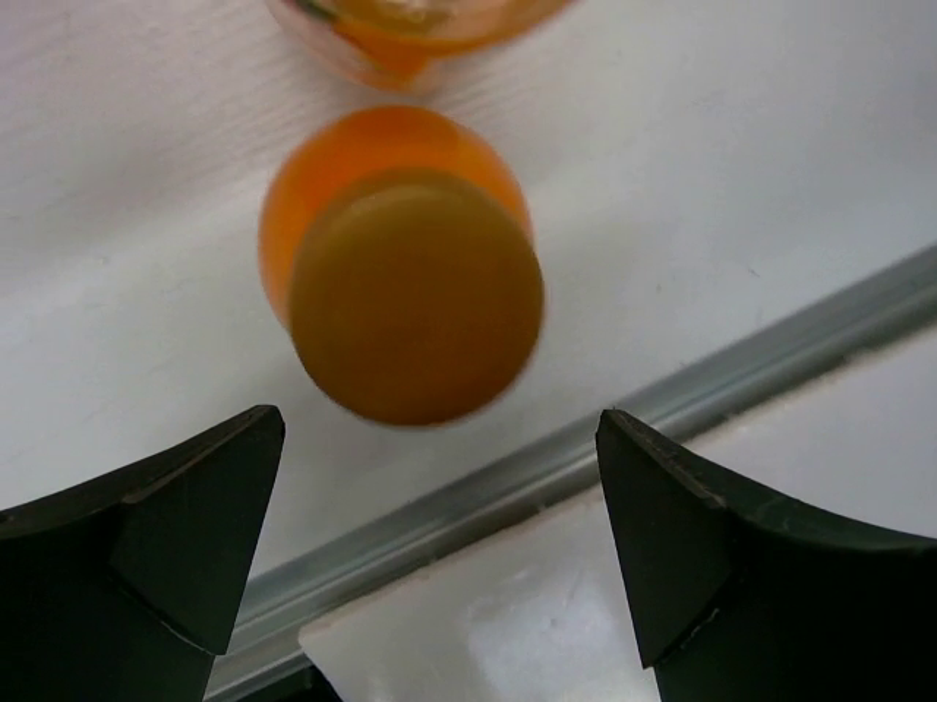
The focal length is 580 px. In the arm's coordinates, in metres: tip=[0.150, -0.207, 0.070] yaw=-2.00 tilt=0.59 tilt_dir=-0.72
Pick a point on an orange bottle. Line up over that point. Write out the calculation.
Orange bottle: pixel (401, 269)
Where the gripper would land: (411, 348)
Error right in the image: about -0.012 m
Error up in the image: about 0.050 m
Image right, in the arm's axes = (cos(yaw), sin(yaw)) = (cos(-2.00), sin(-2.00)) = (-0.416, -0.909)
Image up, in the arm's axes = (-sin(yaw), cos(yaw)) = (0.909, -0.416)
Move = error right * image right + error up * image up = -0.012 * (-0.416, -0.909) + 0.050 * (0.909, -0.416) = (0.050, -0.010) m
New position = tip + move = (0.150, -0.207) + (0.050, -0.010) = (0.200, -0.217) m
Distance to move = sqrt(0.050^2 + (-0.010)^2) = 0.051 m
Already lined up (within 0.02 m)? 0.051 >= 0.02, so no
